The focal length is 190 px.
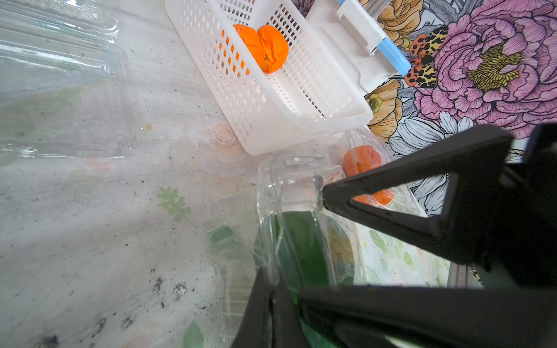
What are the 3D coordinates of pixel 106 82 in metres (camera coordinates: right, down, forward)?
(-0.162, -0.078, 0.190)

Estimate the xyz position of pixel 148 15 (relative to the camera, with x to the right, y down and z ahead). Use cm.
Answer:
(-17.3, -20.1, 27.3)

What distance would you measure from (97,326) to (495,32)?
0.852 m

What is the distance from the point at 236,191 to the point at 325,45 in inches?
13.18

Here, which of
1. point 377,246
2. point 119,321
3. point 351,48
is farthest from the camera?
point 351,48

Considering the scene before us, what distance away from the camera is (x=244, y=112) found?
0.713ft

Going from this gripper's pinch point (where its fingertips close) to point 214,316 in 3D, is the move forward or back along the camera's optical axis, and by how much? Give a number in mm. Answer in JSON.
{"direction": "forward", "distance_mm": 56}

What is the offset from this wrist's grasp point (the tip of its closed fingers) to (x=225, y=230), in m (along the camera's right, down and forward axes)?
(-0.045, 0.005, 0.094)

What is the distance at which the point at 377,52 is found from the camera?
363 mm

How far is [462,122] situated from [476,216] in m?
0.627

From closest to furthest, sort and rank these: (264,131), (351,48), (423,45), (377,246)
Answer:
1. (264,131)
2. (377,246)
3. (351,48)
4. (423,45)

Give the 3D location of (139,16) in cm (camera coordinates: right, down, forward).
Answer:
(-17.9, -19.3, 26.3)

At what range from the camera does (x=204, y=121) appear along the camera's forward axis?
0.239 meters

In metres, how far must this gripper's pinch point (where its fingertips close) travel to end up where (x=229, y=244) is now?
0.100

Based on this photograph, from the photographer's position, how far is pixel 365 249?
30.8cm

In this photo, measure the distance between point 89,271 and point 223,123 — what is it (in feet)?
0.600

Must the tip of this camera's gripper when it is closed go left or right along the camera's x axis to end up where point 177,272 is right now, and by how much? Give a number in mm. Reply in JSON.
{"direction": "left", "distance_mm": 74}

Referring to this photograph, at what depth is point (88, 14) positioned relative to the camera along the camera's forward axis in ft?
0.710

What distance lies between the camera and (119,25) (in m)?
0.235

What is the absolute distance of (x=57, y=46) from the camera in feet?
0.590

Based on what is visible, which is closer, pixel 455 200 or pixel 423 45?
pixel 455 200

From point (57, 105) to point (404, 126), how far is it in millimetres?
773

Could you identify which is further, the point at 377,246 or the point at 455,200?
the point at 377,246

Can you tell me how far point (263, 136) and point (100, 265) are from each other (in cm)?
16.7

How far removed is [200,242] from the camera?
17.1cm

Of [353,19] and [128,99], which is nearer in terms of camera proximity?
[128,99]

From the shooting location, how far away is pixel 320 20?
0.395 metres
